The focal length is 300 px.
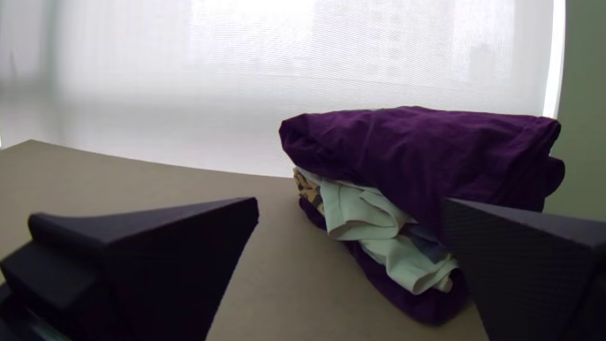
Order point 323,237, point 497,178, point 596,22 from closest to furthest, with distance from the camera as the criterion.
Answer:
1. point 497,178
2. point 323,237
3. point 596,22

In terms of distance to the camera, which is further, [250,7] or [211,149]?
[211,149]

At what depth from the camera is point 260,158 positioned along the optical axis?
675mm

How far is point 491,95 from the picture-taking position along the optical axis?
0.583 meters

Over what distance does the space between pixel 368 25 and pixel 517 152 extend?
0.455 m

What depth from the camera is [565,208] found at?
0.616m

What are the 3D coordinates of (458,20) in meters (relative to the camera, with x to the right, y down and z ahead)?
(0.329, -0.320, 0.533)

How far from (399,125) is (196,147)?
519 millimetres

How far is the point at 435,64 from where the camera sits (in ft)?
1.881

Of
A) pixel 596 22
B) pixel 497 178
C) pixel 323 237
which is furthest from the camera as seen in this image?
pixel 596 22

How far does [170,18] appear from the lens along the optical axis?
58.8 centimetres

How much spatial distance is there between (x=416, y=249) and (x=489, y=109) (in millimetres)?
494

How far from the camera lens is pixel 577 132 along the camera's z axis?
554 mm

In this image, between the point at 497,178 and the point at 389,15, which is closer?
the point at 497,178

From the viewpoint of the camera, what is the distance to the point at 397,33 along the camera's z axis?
22.01 inches

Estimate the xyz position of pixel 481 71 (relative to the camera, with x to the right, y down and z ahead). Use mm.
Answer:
(397, -216, 566)

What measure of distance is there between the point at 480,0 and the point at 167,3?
0.719 m

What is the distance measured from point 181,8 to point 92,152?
41.4 cm

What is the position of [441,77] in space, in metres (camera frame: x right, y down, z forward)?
(0.295, -0.198, 0.582)

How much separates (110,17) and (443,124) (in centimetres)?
79.8

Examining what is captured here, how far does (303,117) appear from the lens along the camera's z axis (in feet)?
1.305

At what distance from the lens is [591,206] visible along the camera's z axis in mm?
605

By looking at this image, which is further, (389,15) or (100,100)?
(100,100)
